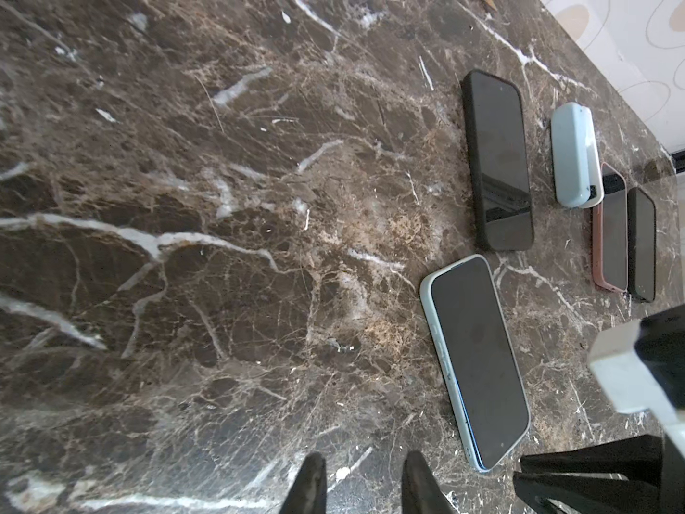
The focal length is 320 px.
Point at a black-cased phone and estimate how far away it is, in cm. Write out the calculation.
Location: (499, 160)
Edges: (489, 73), (507, 251)
Span in pixels = √((507 - 489)² + (251 - 73)²) = 179 px
Actual span ≈ 15.2 cm
Distance = focal length · actual span / span in pixels = 320 · 15.2 / 179 = 27.2 cm
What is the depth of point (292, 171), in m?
0.195
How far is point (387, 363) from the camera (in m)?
0.221
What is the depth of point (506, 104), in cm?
30.4
